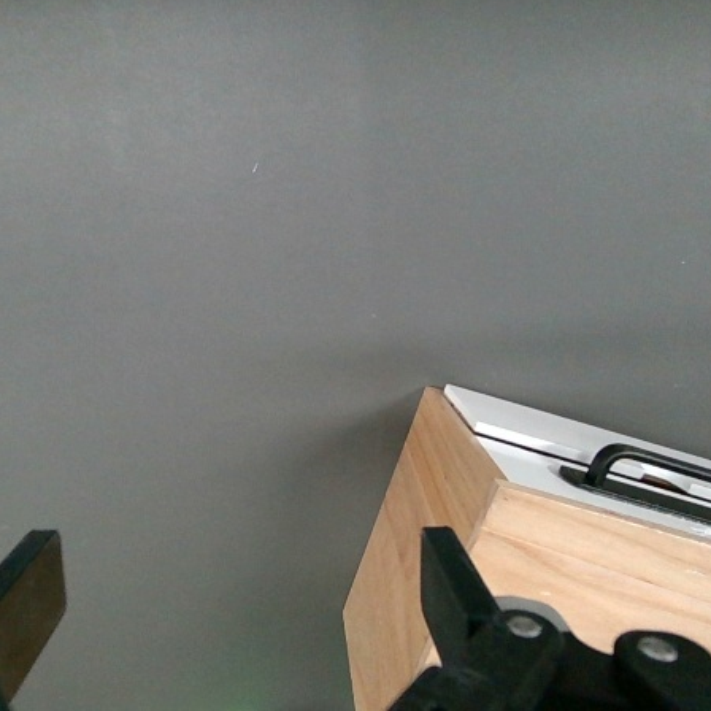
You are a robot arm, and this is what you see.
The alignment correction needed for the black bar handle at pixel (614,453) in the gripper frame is 23.9 cm to the right and 4.1 cm down.
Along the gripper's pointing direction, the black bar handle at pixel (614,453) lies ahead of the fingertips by 25.6 cm.
